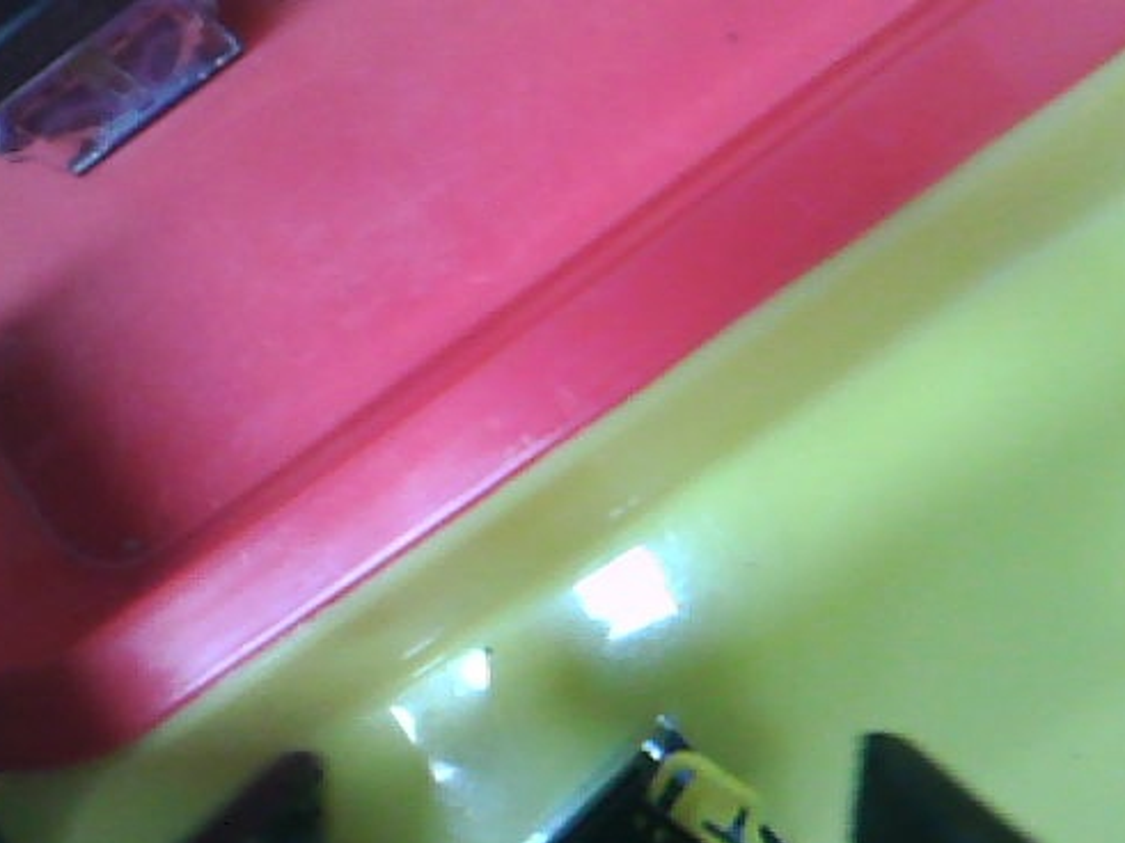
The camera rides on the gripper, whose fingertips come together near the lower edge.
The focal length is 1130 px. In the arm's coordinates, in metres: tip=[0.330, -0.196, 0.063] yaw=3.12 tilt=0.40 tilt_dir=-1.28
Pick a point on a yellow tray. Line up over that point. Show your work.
Yellow tray: pixel (981, 498)
Where the gripper would land: (612, 833)
Error right in the picture ≈ 0.046 m
Error up in the picture ≈ 0.036 m
Picture right, in the arm's axes = (cos(yaw), sin(yaw)) = (cos(3.12), sin(3.12)) = (-1.000, 0.022)
Picture up, in the arm's axes = (-sin(yaw), cos(yaw)) = (-0.022, -1.000)
Move = error right × picture right + error up × picture up = 0.046 × (-1.000, 0.022) + 0.036 × (-0.022, -1.000) = (-0.047, -0.035) m
Target = tip + move = (0.330, -0.196) + (-0.047, -0.035) = (0.283, -0.231) m
Distance to move = √((-0.047)² + (-0.035)²) = 0.059 m
Lined up already (within 0.02 m)? 0.059 ≥ 0.02, so no
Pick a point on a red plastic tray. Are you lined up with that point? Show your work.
Red plastic tray: pixel (175, 388)
Where the gripper would land: (612, 833)
Error right in the picture ≈ -0.070 m
Error up in the picture ≈ 0.055 m
Picture right, in the arm's axes = (cos(yaw), sin(yaw)) = (cos(3.12), sin(3.12)) = (-1.000, 0.022)
Picture up, in the arm's axes = (-sin(yaw), cos(yaw)) = (-0.022, -1.000)
Move = error right × picture right + error up × picture up = -0.070 × (-1.000, 0.022) + 0.055 × (-0.022, -1.000) = (0.069, -0.057) m
Target = tip + move = (0.330, -0.196) + (0.069, -0.057) = (0.399, -0.253) m
Distance to move = √(0.069² + (-0.057)²) = 0.089 m
Lined up (within 0.02 m)? 0.089 ≥ 0.02, so no
